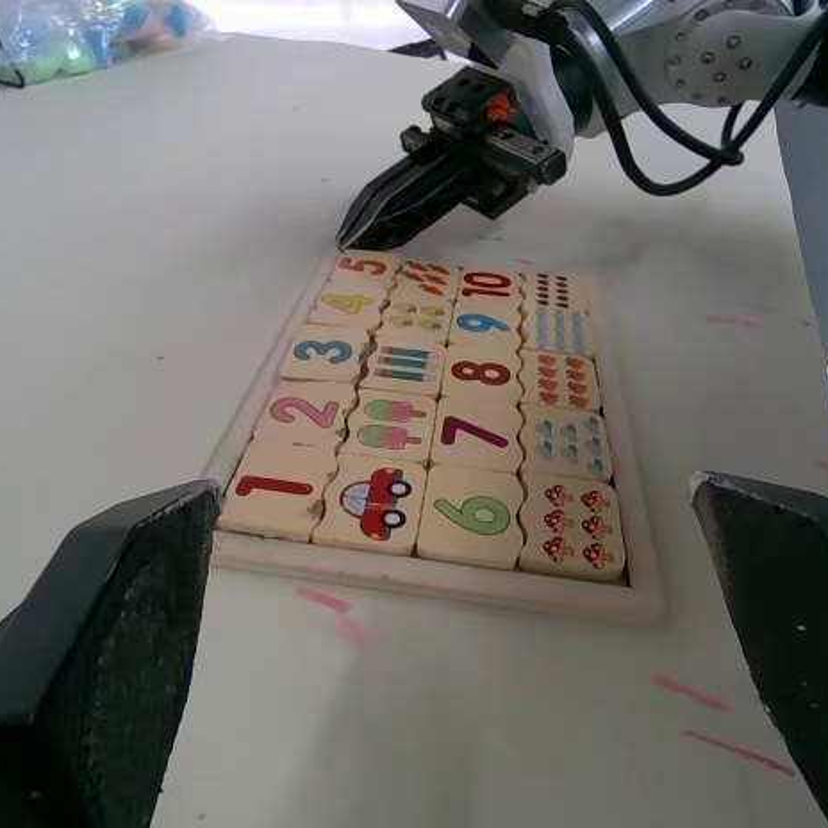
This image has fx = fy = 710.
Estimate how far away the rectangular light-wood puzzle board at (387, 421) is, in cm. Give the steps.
True span ≈ 12.8 cm
Edges: (244, 404), (632, 452)
Span in pixels = √((632 − 244)² + (452 − 404)²) = 391 px
Depth = focal length × true span / span in pixels = 710 × 12.8 / 391 = 23.2 cm
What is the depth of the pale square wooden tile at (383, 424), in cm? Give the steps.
True span ≈ 2.7 cm
Edges: (349, 420), (432, 431)
Span in pixels = √((432 − 349)² + (431 − 420)²) = 84 px
Depth = focal length × true span / span in pixels = 710 × 2.7 / 84 = 22.8 cm
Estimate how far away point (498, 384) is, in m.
0.252
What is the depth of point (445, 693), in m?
0.160
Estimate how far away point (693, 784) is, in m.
0.146
